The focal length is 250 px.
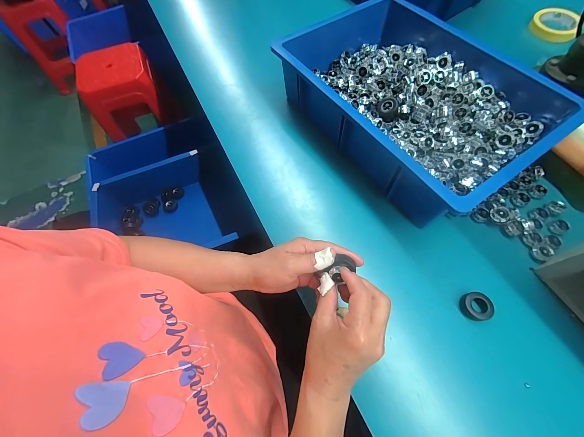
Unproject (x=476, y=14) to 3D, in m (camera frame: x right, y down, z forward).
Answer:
(0.544, -0.601, 0.737)

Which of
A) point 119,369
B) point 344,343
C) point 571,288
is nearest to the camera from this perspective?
point 119,369

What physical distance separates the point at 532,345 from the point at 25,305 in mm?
565

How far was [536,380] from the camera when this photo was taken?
330 mm

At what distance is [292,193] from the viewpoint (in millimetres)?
457

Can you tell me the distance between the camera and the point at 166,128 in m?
1.22

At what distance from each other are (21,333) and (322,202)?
0.38 metres

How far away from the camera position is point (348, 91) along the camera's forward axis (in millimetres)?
538

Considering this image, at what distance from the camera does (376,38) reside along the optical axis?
602 millimetres

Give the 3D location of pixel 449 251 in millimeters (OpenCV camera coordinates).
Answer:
(263, 54, 417)

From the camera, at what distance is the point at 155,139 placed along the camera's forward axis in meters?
1.22

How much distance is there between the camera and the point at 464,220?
16.83 inches

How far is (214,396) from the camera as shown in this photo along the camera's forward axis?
233mm

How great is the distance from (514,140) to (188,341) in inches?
22.74

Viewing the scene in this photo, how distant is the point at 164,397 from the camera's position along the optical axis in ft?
0.65

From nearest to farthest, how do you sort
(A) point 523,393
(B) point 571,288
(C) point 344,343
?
(C) point 344,343 → (A) point 523,393 → (B) point 571,288

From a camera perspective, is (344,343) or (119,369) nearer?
(119,369)

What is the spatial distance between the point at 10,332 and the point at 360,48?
72.8cm

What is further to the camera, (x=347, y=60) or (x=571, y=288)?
(x=347, y=60)

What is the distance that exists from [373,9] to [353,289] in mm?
615

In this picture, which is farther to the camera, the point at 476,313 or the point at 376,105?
the point at 376,105

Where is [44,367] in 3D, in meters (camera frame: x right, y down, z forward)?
(-0.156, 0.094, 0.158)

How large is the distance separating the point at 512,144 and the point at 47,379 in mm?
634
